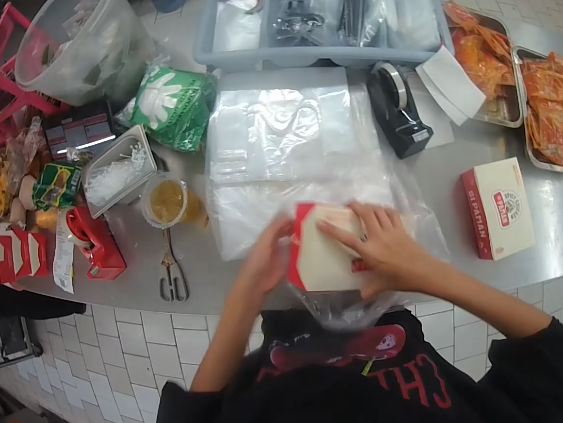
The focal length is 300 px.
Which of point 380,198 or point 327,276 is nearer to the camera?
point 327,276

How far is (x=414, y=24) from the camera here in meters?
0.469

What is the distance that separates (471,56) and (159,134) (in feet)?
2.097

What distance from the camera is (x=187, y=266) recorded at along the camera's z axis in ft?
1.840

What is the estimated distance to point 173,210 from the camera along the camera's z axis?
48.8 cm

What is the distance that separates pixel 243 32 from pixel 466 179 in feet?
1.799

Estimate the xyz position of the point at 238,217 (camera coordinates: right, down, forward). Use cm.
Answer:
(-7.6, 1.1, 52.5)

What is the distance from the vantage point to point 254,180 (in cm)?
52.1

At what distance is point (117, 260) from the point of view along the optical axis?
1.866 feet

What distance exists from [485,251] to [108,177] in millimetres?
731

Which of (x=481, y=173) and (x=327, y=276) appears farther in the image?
(x=481, y=173)

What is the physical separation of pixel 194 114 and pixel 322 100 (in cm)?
24.0

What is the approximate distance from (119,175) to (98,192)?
6.5 centimetres

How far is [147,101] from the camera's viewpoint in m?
0.546

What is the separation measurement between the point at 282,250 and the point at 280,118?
0.822ft

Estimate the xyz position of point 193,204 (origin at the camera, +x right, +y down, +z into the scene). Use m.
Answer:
(-0.178, -0.013, 0.586)

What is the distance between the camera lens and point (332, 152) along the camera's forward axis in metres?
0.507

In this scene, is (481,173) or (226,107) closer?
(481,173)

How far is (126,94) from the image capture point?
1.875ft

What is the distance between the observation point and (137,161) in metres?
0.486

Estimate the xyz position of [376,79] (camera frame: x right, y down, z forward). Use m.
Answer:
(0.163, -0.232, 0.471)

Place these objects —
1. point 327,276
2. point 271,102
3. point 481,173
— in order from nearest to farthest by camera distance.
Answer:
point 327,276, point 481,173, point 271,102

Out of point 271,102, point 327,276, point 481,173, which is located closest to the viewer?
point 327,276
